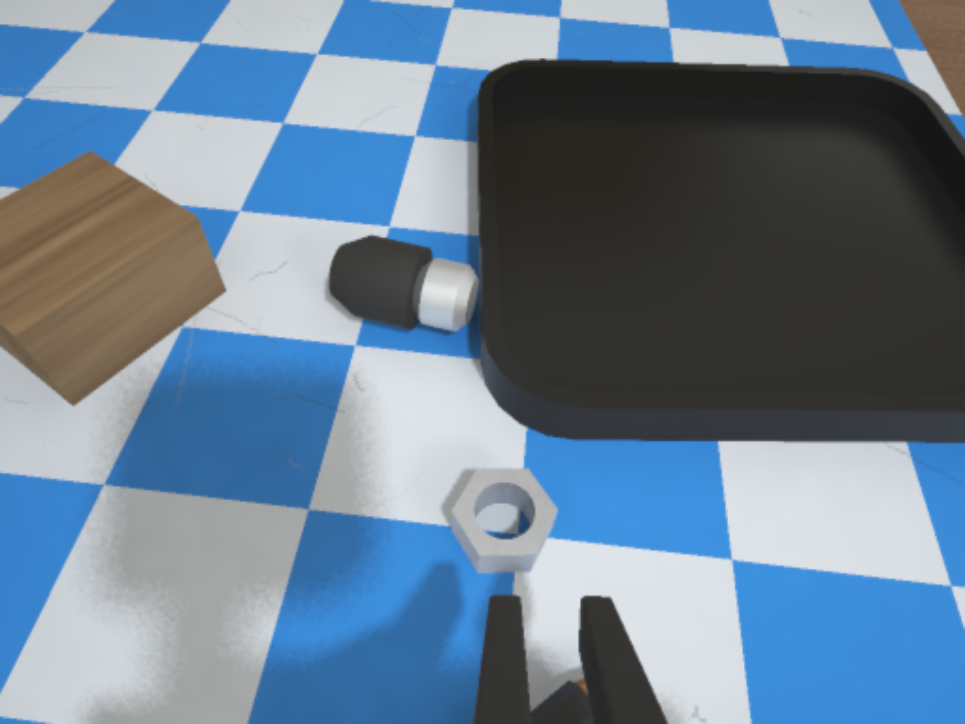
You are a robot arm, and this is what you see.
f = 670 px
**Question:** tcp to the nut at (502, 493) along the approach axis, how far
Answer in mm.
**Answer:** ~46 mm.

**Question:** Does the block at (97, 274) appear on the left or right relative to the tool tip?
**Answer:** Left.

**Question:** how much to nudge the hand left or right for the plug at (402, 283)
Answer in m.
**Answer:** 0.03 m left.

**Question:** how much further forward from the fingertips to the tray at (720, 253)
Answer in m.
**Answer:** ~0.11 m.

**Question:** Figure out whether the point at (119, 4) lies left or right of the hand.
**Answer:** Left.

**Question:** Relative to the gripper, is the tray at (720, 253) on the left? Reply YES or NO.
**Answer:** NO.

